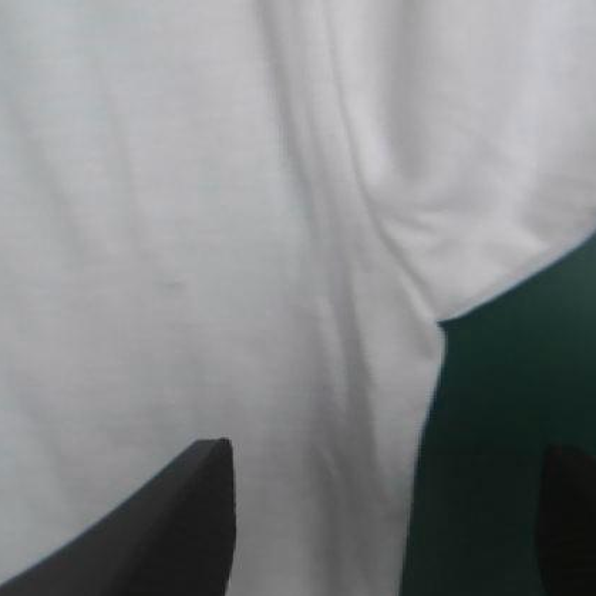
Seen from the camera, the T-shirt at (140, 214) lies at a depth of 14.5 cm.
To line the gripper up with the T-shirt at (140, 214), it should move 5.0 cm left and 4.0 cm up.
